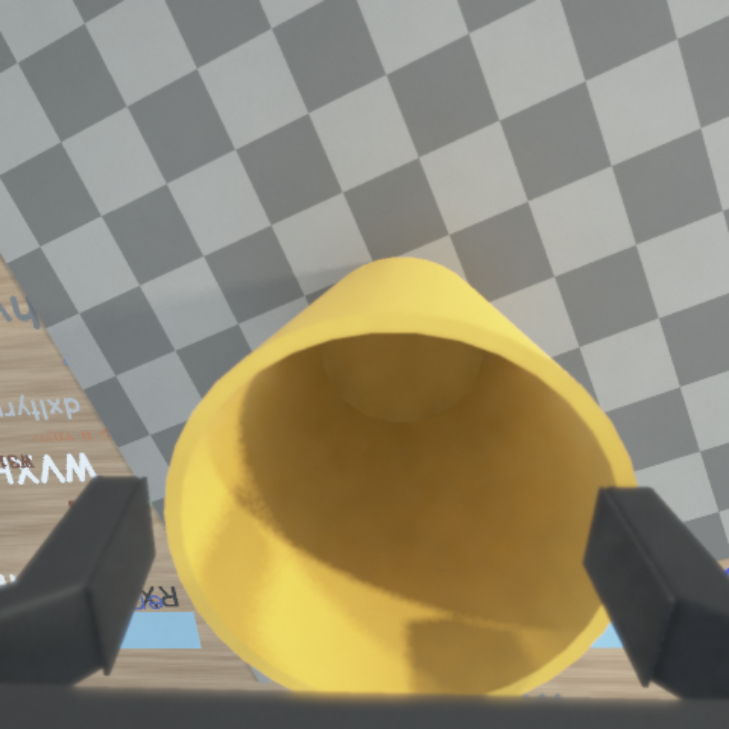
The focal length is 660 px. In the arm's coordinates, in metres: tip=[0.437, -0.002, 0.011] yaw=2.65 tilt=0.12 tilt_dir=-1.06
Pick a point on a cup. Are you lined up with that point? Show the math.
Cup: pixel (395, 495)
Spot straight below the gripper: (389, 324)
Error right in the image ~ 0.004 m
Error up in the image ~ -0.037 m
Image right, in the arm's axes = (cos(yaw), sin(yaw)) = (cos(2.65), sin(2.65)) = (-0.882, 0.472)
Image up, in the arm's axes = (-sin(yaw), cos(yaw)) = (-0.472, -0.882)
Move = error right * image right + error up * image up = 0.004 * (-0.882, 0.472) + (-0.037) * (-0.472, -0.882) = (0.014, 0.035) m
Goal = tip + move = (0.437, -0.002) + (0.014, 0.035) = (0.451, 0.033) m
Distance to move = sqrt(0.014**2 + 0.035**2) = 0.038 m
Lined up (within 0.02 m)? 0.038 >= 0.02, so no
